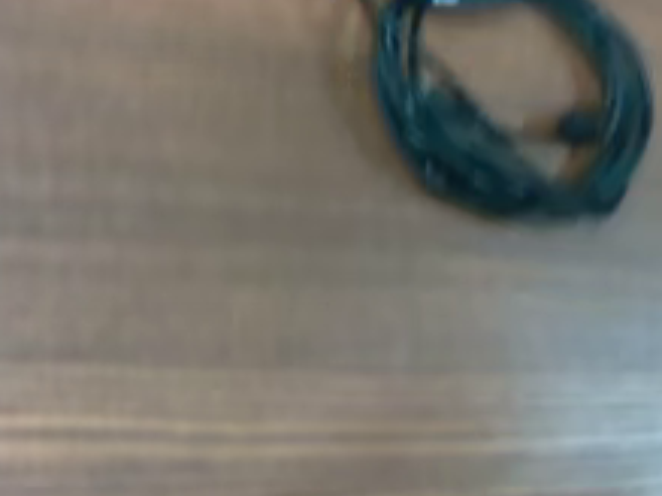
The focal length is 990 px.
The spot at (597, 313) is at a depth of 16 in.
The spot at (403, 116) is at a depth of 15 in.
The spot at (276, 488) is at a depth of 13 in.
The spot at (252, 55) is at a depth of 14 in.
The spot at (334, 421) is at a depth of 14 in.
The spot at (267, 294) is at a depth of 14 in.
